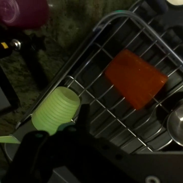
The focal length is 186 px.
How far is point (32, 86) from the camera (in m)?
0.487
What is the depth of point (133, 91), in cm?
29.7
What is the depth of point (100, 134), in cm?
44.5
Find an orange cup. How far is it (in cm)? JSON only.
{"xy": [136, 78], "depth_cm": 29.3}
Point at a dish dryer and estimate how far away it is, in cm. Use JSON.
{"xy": [96, 89], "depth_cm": 39.9}
